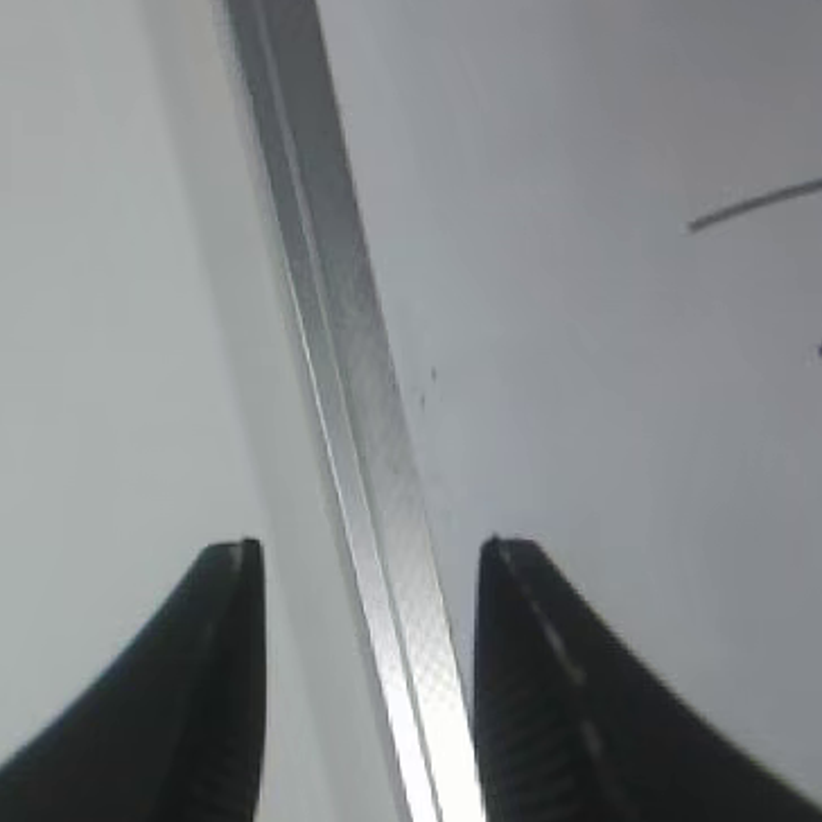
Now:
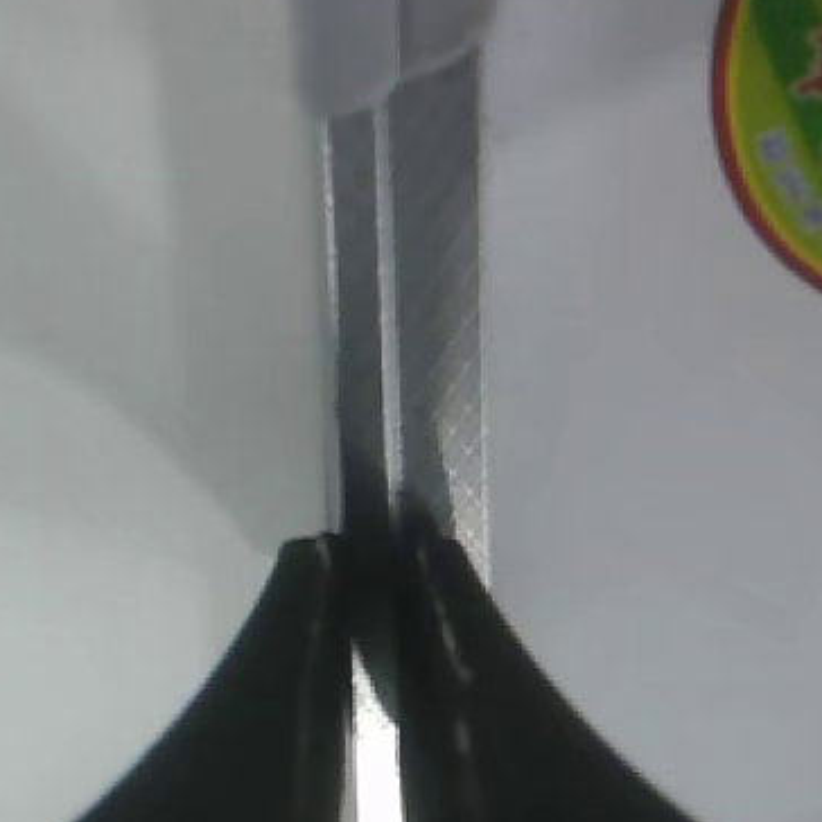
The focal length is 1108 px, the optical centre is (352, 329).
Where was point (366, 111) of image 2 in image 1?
out of view
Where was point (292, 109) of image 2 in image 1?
out of view
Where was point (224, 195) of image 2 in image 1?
out of view
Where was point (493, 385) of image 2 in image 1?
out of view
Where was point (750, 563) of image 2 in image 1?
out of view
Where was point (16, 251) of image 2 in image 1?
out of view
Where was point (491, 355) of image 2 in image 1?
out of view
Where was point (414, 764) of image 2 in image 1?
on the gripper
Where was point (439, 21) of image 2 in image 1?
out of view
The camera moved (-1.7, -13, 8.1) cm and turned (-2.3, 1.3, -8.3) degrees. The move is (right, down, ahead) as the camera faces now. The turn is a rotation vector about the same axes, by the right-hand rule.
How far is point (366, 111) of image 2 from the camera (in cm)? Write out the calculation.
In image 1: out of view, so can't triangulate
Estimated depth ≈ 11.2 cm
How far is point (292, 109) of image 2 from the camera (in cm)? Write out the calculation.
In image 1: out of view, so can't triangulate
Estimated depth ≈ 11.3 cm
